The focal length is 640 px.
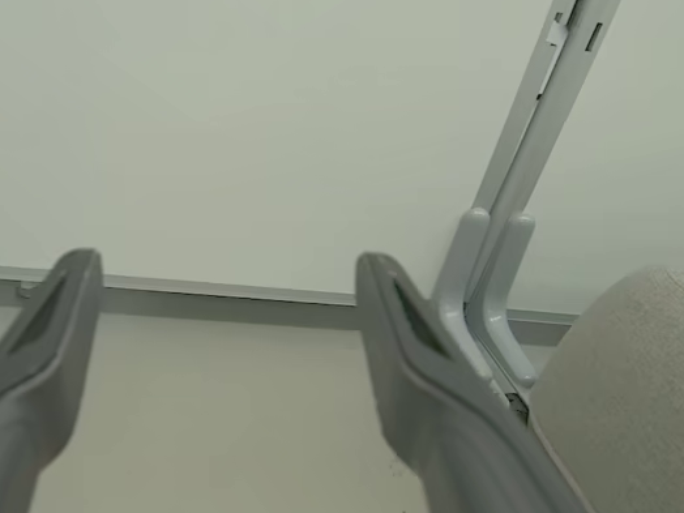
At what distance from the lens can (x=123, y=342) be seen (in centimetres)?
82.9

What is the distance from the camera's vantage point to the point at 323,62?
2.439 feet

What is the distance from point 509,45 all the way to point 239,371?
1.725 ft

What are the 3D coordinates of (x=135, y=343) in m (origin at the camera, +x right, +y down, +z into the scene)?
(-0.276, 0.119, 0.835)

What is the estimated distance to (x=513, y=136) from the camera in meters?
0.875

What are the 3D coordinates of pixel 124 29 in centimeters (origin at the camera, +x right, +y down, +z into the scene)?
(-23.2, -24.8, 65.6)

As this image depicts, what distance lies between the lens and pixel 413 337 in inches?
3.60

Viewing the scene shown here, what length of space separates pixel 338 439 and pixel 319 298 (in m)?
0.207

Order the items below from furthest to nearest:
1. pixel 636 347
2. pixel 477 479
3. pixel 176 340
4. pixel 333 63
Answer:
1. pixel 176 340
2. pixel 333 63
3. pixel 636 347
4. pixel 477 479

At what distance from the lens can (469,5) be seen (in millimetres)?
760

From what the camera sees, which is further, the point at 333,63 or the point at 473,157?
the point at 473,157

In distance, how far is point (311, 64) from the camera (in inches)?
29.17

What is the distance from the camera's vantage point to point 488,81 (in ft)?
2.688

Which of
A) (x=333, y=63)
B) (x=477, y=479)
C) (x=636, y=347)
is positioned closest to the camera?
(x=477, y=479)

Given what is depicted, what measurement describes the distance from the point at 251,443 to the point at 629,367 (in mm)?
397

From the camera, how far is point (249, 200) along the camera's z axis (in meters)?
0.813

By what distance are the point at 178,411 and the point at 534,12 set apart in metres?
0.632

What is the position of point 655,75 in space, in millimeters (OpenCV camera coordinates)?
(385, -227, 873)

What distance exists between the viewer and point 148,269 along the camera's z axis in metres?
0.826

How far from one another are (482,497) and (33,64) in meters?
0.711

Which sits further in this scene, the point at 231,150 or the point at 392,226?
the point at 392,226

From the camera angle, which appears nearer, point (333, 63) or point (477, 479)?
point (477, 479)

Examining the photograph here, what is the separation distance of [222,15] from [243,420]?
0.476 m
